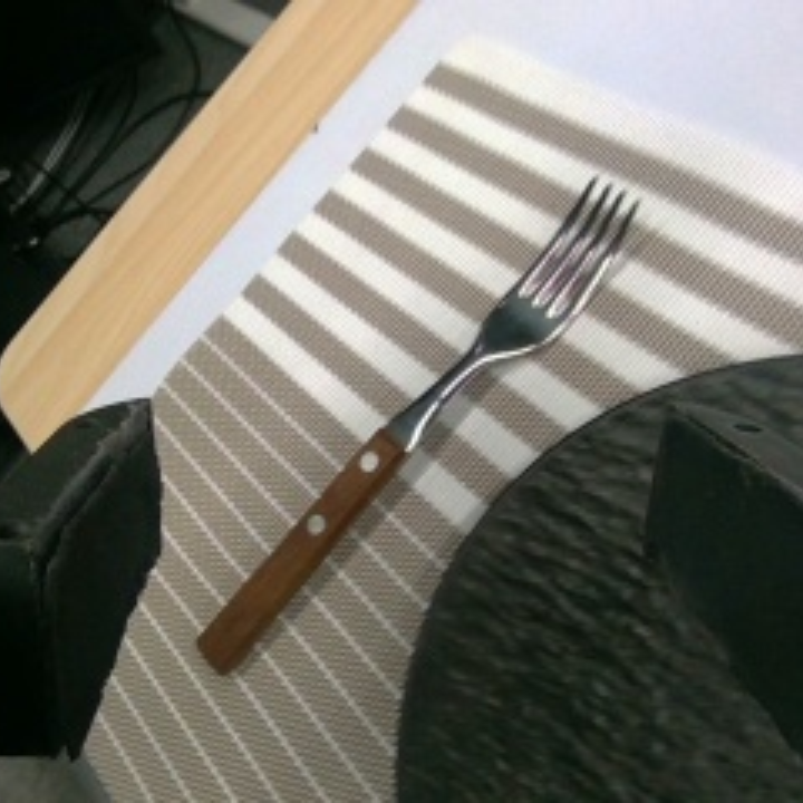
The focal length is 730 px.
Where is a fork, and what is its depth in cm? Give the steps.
Pixel: (436, 409)
Endpoints: (222, 671), (628, 195)
Size in pixels = sqrt((628 - 222)^2 + (671 - 195)^2) = 626 px
Actual size ≈ 21.0 cm
Distance from the camera = focal length * actual size / size in pixels = 730 * 21.0 / 626 = 24.5 cm
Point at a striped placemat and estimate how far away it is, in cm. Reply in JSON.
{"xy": [302, 316], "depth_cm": 28.7}
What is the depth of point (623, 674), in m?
0.183
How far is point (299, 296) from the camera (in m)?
0.291
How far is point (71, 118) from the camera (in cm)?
141.2
